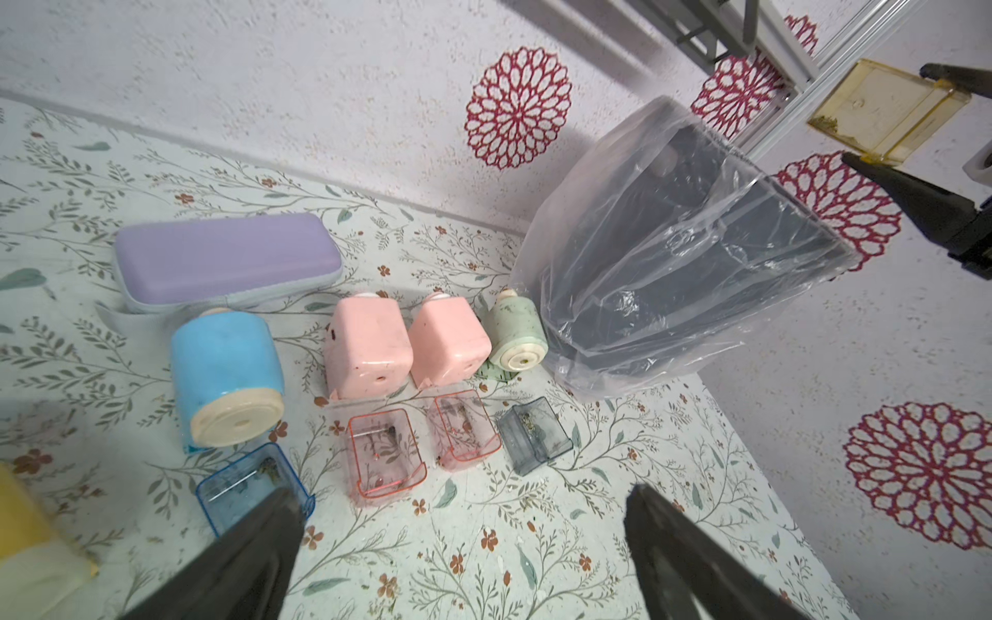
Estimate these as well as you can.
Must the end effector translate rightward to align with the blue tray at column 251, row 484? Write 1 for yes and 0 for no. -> 0
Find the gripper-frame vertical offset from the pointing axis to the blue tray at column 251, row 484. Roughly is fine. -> down by 5in
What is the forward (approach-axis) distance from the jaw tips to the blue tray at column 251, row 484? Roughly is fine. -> 4in
